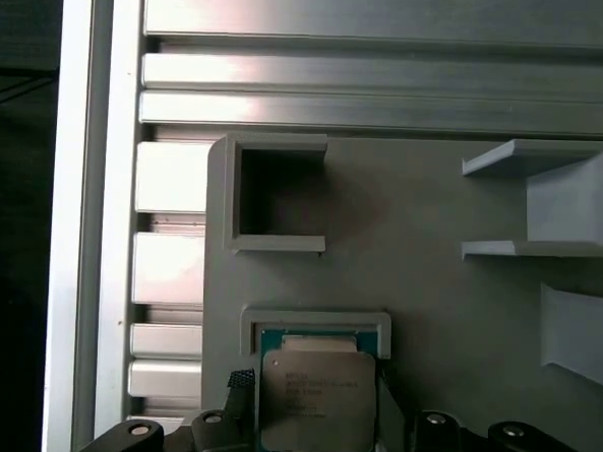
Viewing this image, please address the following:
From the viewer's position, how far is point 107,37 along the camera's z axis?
7.10 inches

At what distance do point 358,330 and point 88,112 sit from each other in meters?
0.15

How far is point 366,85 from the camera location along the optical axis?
17.9cm

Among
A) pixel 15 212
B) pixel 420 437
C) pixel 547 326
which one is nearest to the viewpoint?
pixel 420 437

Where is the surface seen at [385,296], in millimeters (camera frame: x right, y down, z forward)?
(35, 29, 169)

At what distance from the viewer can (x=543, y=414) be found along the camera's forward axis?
169 millimetres

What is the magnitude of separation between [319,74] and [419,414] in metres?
0.14

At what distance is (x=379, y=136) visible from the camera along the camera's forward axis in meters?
0.18

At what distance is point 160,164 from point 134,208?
0.02 m

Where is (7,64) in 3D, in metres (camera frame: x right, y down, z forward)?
(-0.781, -0.430, 1.041)

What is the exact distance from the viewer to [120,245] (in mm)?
175

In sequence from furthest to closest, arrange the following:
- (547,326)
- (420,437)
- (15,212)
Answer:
(15,212)
(547,326)
(420,437)

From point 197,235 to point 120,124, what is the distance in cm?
6.1

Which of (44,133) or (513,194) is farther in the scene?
(44,133)

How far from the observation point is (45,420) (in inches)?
6.71

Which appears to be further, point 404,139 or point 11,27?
point 11,27

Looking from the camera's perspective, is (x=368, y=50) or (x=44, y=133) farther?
(x=44, y=133)

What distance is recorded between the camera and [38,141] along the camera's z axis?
101.9 centimetres

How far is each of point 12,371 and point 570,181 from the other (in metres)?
1.25

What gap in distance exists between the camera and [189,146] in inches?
6.94

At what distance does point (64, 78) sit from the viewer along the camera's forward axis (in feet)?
0.58

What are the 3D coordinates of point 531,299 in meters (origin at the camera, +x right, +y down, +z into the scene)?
(0.096, 0.031, 0.171)

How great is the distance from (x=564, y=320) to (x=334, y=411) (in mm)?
97
